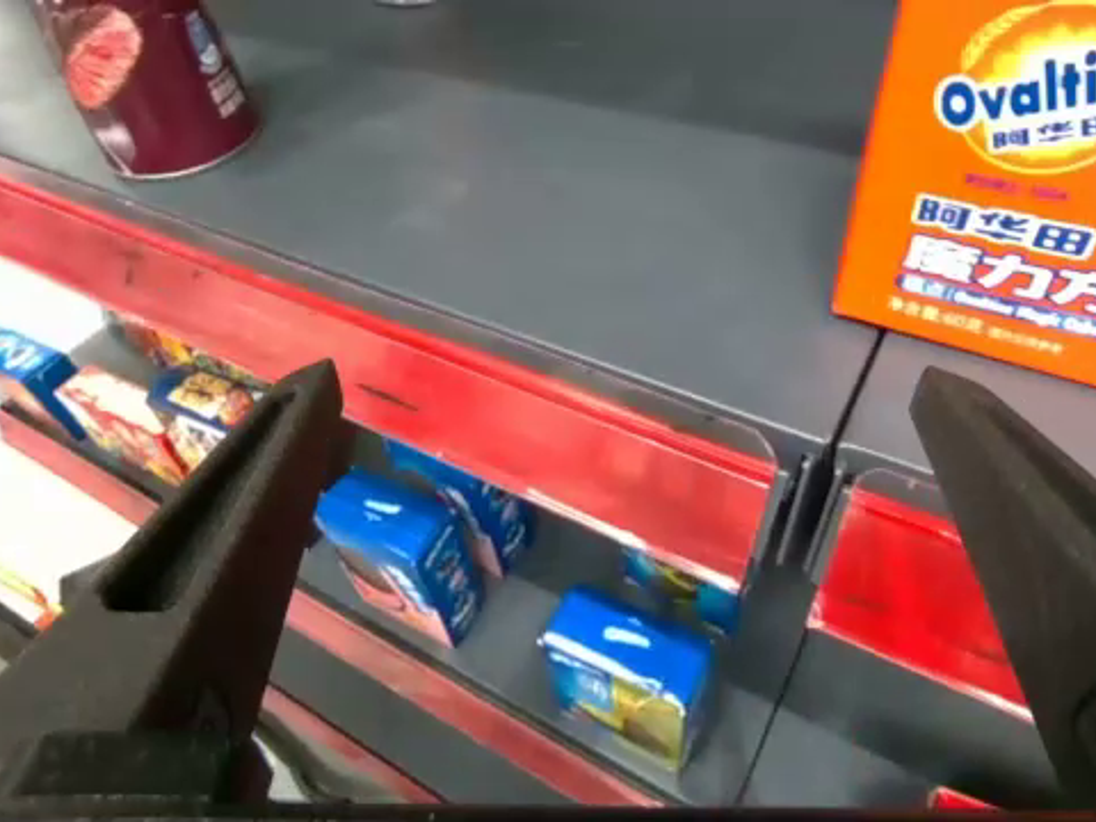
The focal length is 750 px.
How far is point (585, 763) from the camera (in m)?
0.511
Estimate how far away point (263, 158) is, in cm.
31.4
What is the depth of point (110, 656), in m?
0.069
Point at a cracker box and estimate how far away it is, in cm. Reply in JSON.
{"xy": [391, 528], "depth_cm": 51.4}
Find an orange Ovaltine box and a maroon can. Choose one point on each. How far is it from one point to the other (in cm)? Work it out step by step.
Orange Ovaltine box: pixel (1081, 236), depth ≈ 16.4 cm
Maroon can: pixel (149, 67), depth ≈ 26.8 cm
Difference in the image plane ≈ 28.1 cm
Depth difference = 26.8 - 16.4 = 10.4 cm
Total distance = √(difference in the image plane² + depth difference²) = √(28.1² + 10.4²) = 30.0 cm
